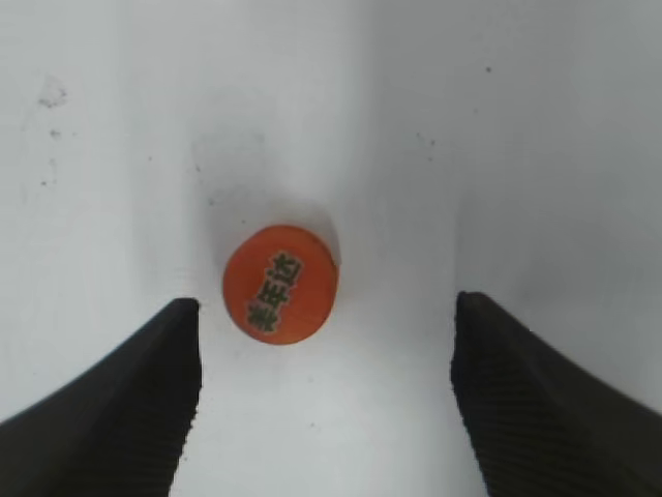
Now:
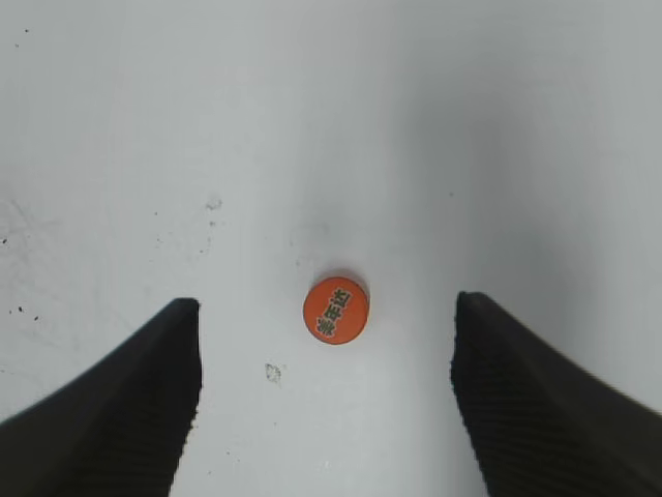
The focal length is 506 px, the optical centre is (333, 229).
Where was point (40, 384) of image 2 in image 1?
out of view
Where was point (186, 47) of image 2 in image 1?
out of view
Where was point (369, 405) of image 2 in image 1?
[341, 426]
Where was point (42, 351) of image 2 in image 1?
out of view
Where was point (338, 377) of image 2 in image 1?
[290, 385]
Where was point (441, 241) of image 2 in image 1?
[465, 160]
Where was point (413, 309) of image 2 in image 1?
[413, 278]
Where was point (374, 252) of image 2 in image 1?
[346, 181]
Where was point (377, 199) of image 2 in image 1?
[348, 82]
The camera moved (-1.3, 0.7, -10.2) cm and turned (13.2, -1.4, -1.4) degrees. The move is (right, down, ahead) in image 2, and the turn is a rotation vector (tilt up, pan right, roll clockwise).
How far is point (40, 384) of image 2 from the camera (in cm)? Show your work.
Same point in image 1: out of view, so can't triangulate
Depth ≈ 25.1 cm
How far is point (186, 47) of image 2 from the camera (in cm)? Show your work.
Same point in image 1: out of view, so can't triangulate
Depth ≈ 24.6 cm
